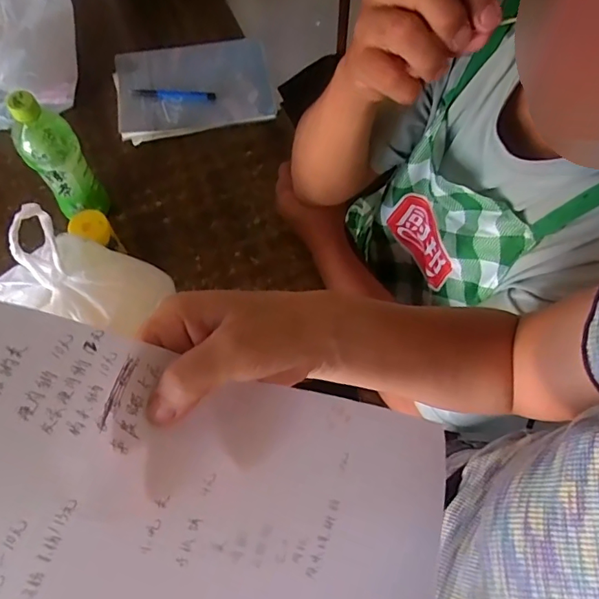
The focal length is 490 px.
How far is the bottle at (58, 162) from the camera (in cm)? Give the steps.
Edge pixels: (14, 90), (106, 213)
Physical span ≈ 19.9 cm
Span in pixels = √((106 − 14)² + (213 − 90)²) = 154 px
Depth = focal length × physical span ÷ span in pixels = 490 × 19.9 ÷ 154 = 63.3 cm
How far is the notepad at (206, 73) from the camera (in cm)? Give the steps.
Edge pixels: (117, 101), (269, 76)
Physical span ≈ 25.9 cm
Span in pixels = √((269 − 117)² + (101 − 76)²) = 154 px
Depth = focal length × physical span ÷ span in pixels = 490 × 25.9 ÷ 154 = 82.4 cm
